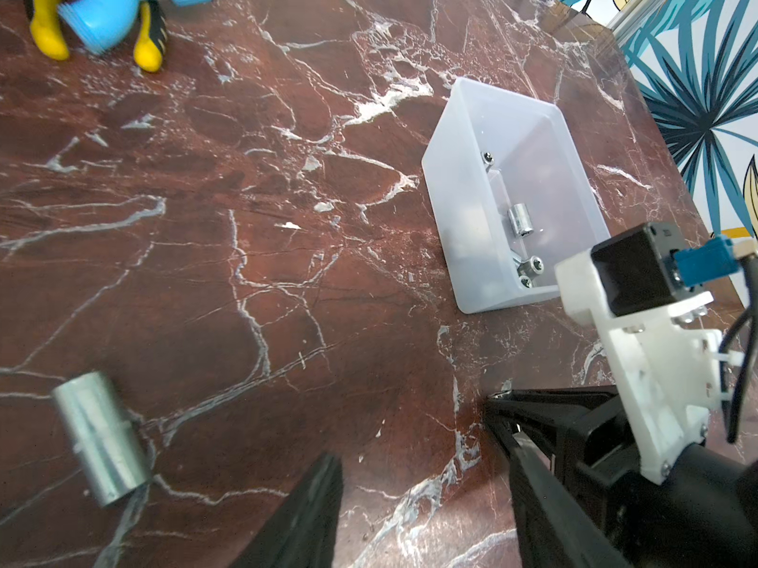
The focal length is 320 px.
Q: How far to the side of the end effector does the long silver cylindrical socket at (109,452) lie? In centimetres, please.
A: 12.4 centimetres to the left
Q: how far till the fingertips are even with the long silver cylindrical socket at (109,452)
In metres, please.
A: 0.021 metres
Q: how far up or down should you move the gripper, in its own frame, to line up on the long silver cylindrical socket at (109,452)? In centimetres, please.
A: 2.4 centimetres down
